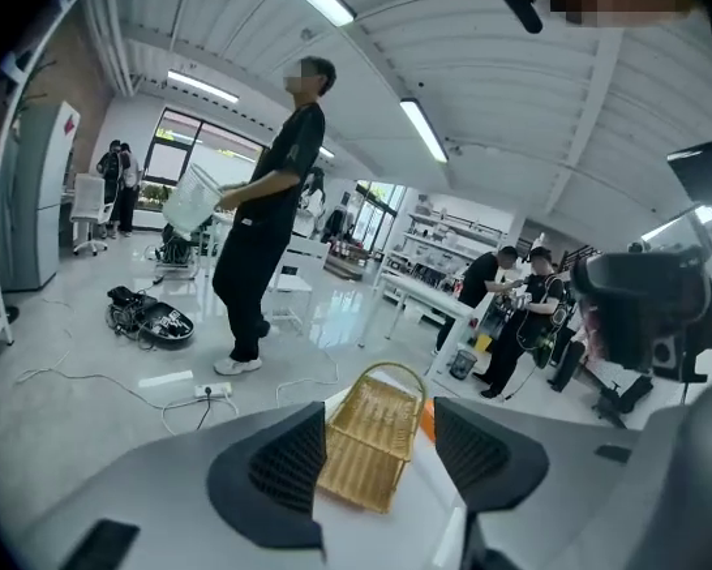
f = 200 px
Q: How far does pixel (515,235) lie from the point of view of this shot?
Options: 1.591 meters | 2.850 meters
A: 2.850 meters
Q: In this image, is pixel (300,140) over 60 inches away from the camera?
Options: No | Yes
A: No
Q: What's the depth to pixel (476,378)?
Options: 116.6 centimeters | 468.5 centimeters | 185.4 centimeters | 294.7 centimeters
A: 185.4 centimeters
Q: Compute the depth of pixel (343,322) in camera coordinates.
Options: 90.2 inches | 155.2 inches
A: 90.2 inches
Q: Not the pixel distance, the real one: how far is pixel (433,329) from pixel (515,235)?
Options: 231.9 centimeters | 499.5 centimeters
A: 231.9 centimeters
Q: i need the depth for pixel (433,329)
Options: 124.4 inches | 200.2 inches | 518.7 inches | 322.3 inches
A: 124.4 inches
